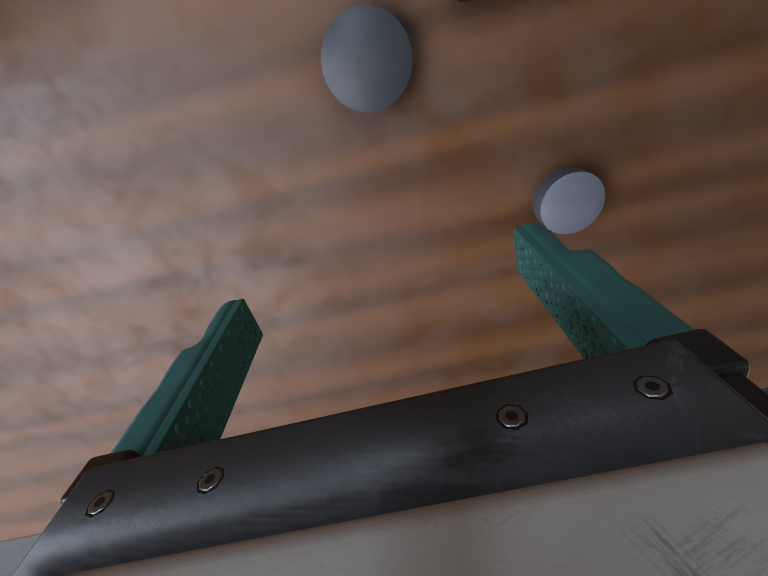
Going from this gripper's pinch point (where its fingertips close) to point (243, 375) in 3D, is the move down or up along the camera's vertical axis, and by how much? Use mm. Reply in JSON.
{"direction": "down", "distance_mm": 34}

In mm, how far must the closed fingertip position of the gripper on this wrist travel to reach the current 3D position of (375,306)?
156

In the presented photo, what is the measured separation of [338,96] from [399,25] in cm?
4.9

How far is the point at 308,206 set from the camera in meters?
0.264

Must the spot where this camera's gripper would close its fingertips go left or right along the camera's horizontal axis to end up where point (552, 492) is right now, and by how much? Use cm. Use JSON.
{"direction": "right", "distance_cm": 2.3}

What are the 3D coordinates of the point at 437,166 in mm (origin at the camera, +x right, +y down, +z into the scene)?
(37, -83, 254)

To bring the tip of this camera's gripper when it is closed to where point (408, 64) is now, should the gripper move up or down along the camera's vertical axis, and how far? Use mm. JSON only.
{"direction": "up", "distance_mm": 126}

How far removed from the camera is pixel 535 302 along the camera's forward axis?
1.021 ft

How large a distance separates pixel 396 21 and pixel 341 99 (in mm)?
49

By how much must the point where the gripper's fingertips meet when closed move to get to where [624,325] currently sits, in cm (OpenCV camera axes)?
(5.7, 1.0, -6.8)

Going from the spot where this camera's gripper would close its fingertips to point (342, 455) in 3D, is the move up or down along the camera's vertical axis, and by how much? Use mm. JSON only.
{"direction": "down", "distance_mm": 28}

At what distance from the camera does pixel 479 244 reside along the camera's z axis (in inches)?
11.16

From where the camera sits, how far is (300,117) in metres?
0.236

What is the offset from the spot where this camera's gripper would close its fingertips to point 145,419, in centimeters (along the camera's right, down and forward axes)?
(-6.3, 3.7, -5.2)

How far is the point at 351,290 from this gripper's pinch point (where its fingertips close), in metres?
0.149

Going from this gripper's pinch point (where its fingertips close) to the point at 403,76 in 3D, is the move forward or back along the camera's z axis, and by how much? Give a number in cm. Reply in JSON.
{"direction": "forward", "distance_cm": 6.0}

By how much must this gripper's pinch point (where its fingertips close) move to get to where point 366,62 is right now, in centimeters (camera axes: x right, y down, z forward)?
(-0.8, -12.4, 5.4)

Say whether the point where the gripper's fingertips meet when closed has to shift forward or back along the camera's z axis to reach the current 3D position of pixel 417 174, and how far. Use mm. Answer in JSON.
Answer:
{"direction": "forward", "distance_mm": 103}

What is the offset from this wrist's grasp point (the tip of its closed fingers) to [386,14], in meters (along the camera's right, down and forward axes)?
(0.003, -0.146, 0.047)

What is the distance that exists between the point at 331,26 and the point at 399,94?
0.164 feet
